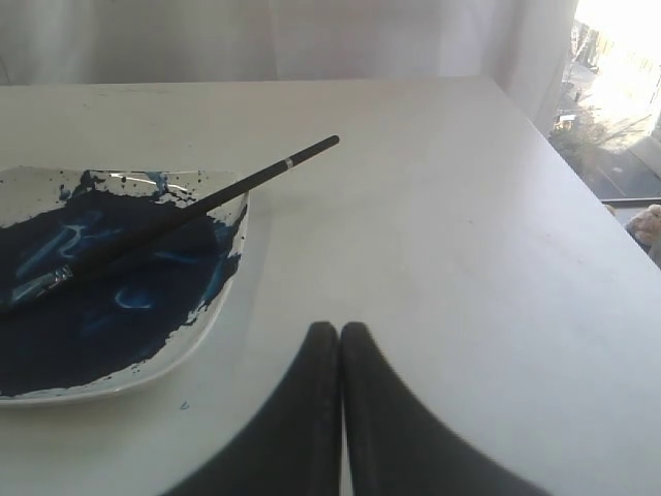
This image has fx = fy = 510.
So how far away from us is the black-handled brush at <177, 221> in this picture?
Approximately 393 mm.
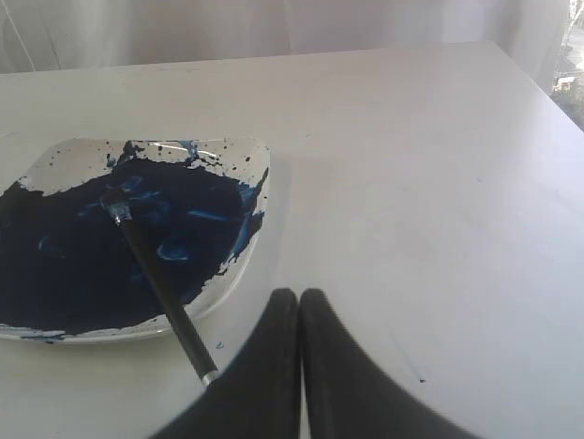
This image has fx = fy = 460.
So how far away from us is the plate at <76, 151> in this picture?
Approximately 469 mm.
